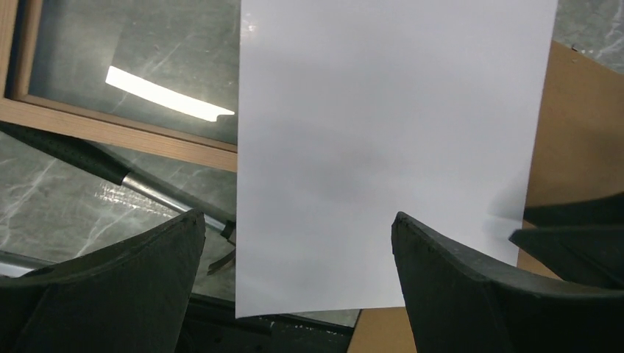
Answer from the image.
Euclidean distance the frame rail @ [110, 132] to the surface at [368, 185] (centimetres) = 21.6
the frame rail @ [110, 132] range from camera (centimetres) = 22.0
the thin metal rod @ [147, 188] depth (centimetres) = 25.4
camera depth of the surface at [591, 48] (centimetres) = 33.2
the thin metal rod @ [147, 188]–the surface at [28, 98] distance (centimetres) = 9.8
